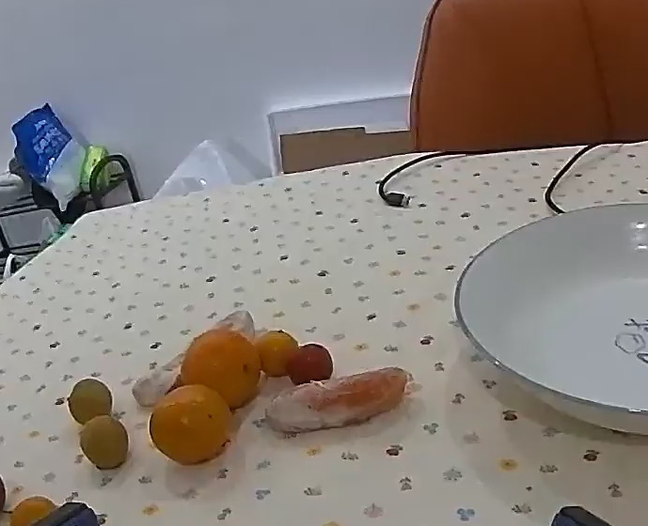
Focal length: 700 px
depth from camera for pixel (596, 502)
Answer: 256mm.
Distance of the orange chair seen at (607, 60) from the lens?
Answer: 753mm.
how far away is pixel (113, 440) from the camera in this shot
Answer: 336mm.
What depth does the camera see pixel (410, 191) at?
Answer: 603mm.
Camera-to-pixel (118, 176) range?
Answer: 2060mm.
Is it pixel (520, 0) or pixel (210, 431) that's farther from the camera?
Answer: Pixel (520, 0).
For this image, determine the depth of pixel (21, 321).
Answer: 532mm.
Say how far the orange chair seen at (607, 60) is from pixel (410, 191).
Answer: 345mm.
